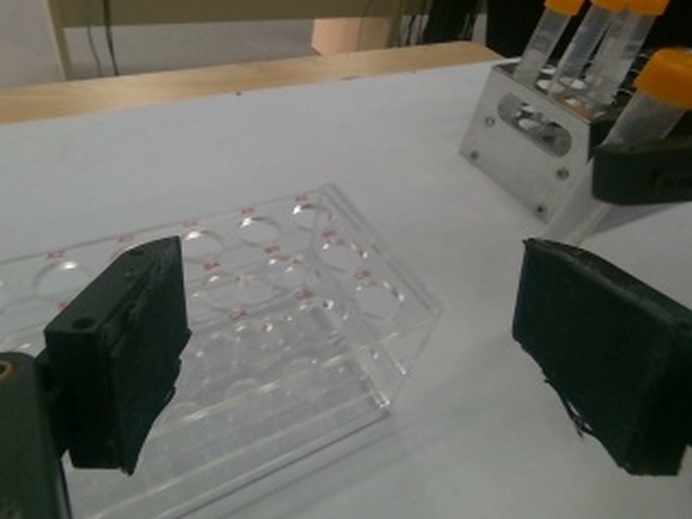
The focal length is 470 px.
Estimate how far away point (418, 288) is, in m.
0.17
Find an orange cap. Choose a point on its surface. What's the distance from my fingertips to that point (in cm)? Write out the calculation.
Where the fingertips would meet: at (344, 267), depth ≈ 11.2 cm
Orange cap: at (680, 76), depth ≈ 15.0 cm
Forward = object depth - fingertip depth = 15.0 - 11.2 = 3.8 cm
Right of the fingertips ≈ 11.2 cm
Down from the fingertips ≈ -6.1 cm
Straight-line distance = sqrt(forward^2 + right^2 + down^2) = sqrt(3.8^2 + 11.2^2 + (-6.1)^2) = 13.3 cm
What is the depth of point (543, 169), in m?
0.32
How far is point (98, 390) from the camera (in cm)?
6.6
